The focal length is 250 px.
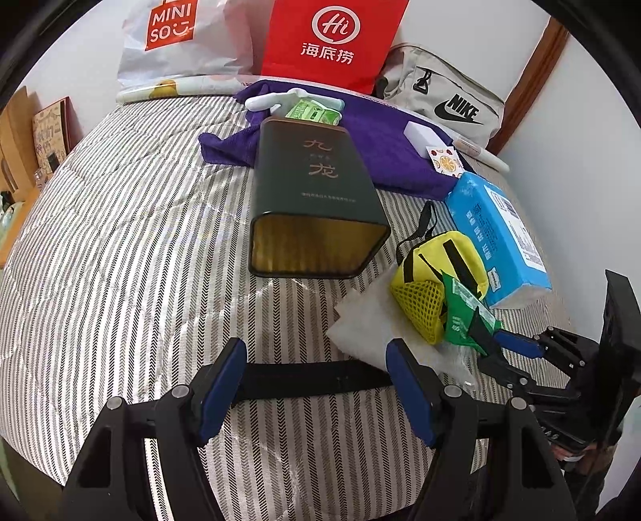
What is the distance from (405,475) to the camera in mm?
119

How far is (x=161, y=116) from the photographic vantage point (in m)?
0.245

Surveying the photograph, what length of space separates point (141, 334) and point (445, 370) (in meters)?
0.220

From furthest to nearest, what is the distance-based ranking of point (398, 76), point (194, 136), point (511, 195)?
point (511, 195), point (398, 76), point (194, 136)

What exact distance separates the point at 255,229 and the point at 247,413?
103 mm

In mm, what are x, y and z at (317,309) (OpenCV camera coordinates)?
(0, 21, 166)

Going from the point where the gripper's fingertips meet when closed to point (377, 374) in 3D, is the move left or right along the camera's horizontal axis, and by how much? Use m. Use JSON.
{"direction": "right", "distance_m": 0.042}

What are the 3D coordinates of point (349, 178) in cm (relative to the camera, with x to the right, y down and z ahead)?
(2.1, -6.3, 14.5)

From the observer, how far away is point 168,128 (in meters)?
0.233

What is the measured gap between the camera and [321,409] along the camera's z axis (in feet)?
0.439

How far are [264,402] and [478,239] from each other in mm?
254

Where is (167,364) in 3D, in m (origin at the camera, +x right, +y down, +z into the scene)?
(-0.089, 0.052, 0.122)

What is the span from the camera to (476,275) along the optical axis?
0.638ft

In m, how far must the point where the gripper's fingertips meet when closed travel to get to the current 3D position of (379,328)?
0.056

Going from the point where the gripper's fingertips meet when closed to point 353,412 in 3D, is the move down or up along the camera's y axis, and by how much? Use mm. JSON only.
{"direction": "down", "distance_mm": 49}

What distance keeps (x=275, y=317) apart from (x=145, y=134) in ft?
0.983

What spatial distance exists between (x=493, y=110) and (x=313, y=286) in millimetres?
643

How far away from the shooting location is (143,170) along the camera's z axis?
0.190 meters

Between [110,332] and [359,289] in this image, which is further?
[359,289]

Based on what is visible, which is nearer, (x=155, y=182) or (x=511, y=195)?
(x=155, y=182)

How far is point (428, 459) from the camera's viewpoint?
12.7cm

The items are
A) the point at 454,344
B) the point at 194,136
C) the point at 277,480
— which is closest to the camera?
the point at 277,480

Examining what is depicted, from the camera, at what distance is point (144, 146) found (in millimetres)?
209

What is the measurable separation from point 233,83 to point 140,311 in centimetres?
36.1

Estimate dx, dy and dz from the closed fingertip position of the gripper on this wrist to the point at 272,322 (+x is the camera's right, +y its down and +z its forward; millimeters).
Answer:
(-28, -7, 24)

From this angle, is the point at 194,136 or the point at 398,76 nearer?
the point at 194,136

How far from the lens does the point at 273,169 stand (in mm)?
132
